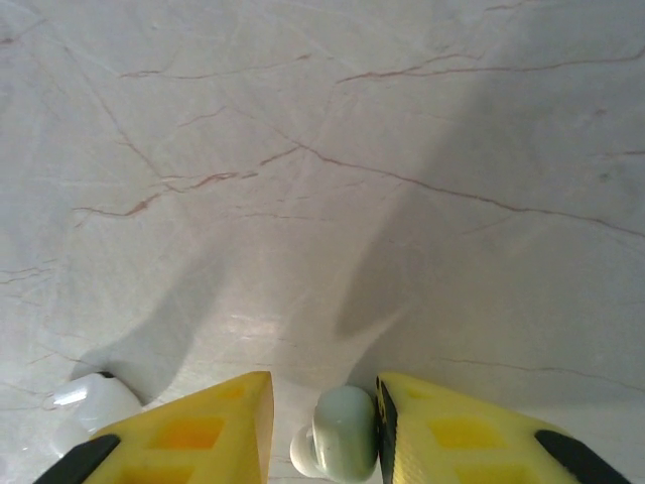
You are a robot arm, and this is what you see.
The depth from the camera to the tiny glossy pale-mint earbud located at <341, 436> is 3 inches.
